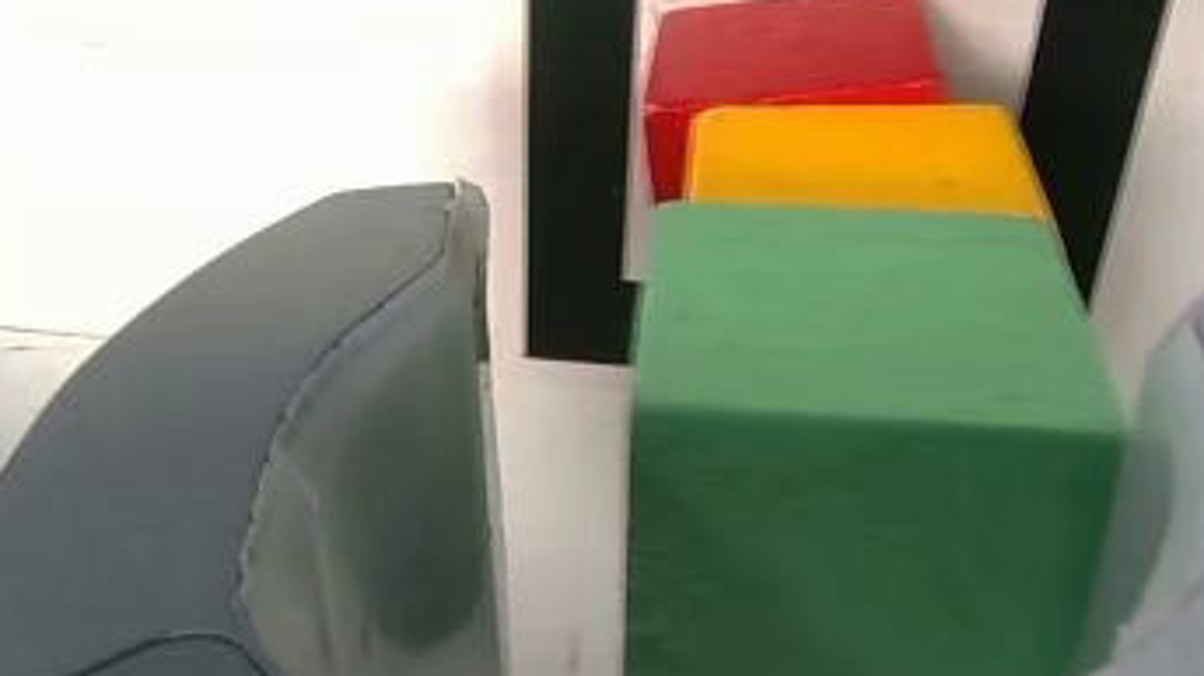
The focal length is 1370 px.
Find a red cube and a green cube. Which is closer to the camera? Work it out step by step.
Red cube: at (859, 43), depth ≈ 19.4 cm
Green cube: at (827, 429), depth ≈ 11.3 cm
Comparison: 11.3 < 19.4
Answer: green cube
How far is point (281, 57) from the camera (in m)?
0.234
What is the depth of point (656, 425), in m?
0.117
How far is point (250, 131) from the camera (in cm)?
24.3
